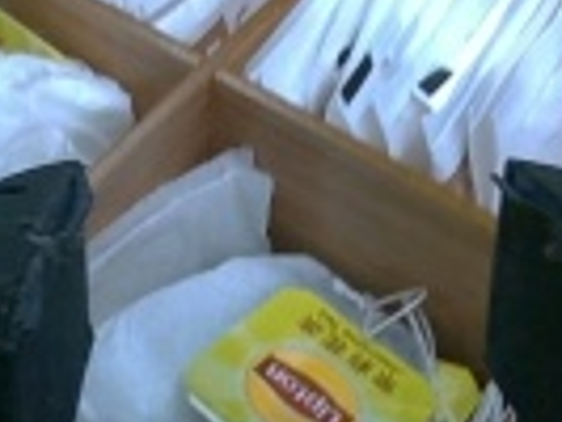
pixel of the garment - no garment in this image
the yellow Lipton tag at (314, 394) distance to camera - 0.123 m
